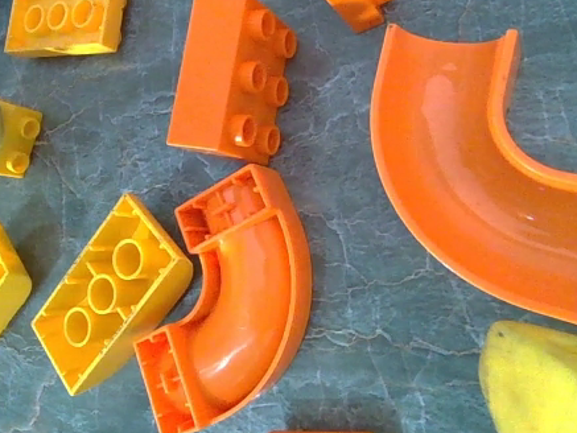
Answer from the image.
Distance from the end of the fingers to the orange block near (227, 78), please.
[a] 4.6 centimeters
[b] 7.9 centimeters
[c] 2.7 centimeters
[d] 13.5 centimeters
b
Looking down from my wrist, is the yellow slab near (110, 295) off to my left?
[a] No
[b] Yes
b
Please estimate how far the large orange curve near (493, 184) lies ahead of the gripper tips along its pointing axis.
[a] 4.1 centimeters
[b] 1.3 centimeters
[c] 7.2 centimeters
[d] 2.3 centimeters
a
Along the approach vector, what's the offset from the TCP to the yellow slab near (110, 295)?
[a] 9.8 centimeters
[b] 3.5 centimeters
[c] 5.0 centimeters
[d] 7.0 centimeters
d
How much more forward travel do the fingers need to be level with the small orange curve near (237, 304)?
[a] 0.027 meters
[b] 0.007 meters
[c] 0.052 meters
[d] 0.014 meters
c
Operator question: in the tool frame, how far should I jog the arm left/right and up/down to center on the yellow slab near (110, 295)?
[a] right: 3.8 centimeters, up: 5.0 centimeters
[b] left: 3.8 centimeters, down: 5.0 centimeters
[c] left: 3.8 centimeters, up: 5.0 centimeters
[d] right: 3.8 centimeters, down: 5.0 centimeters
b
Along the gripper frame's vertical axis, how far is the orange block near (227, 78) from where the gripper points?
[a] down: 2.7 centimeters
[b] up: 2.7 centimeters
b
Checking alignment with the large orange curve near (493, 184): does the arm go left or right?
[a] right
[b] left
a
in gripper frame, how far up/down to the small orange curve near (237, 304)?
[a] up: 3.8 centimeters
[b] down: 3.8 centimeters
b
